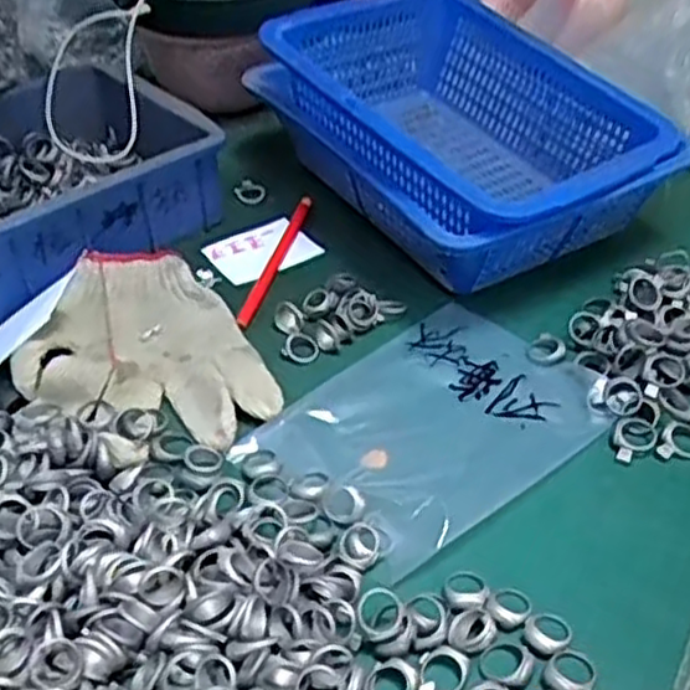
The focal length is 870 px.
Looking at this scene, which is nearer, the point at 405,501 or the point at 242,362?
the point at 405,501

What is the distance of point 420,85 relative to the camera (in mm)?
777

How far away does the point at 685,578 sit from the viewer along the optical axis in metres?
0.423

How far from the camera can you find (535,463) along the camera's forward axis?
481mm

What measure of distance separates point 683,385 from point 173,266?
13.84 inches

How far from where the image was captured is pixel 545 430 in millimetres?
505

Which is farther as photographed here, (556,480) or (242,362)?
(242,362)

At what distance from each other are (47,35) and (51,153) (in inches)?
8.09

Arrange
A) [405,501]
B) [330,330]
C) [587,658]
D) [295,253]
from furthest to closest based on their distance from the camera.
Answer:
[295,253]
[330,330]
[405,501]
[587,658]

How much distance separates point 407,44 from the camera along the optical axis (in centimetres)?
76.9

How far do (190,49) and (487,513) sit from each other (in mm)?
528

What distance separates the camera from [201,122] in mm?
674

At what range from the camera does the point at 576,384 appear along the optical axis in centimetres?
53.3

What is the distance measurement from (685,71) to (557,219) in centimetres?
31.8

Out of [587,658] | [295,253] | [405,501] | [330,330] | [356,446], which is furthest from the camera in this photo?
[295,253]

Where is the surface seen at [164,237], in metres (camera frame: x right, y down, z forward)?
(-0.133, -0.078, 0.663)

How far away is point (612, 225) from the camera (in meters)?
0.619

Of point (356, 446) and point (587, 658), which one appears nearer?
point (587, 658)

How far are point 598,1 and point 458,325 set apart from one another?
439 mm

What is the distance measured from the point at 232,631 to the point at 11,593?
0.357ft

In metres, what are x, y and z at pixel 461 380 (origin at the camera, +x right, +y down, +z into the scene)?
(0.073, 0.022, 0.543)

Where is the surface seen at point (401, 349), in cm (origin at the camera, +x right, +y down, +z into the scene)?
(3.7, 0.3, 56.7)

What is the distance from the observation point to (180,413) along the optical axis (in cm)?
52.4
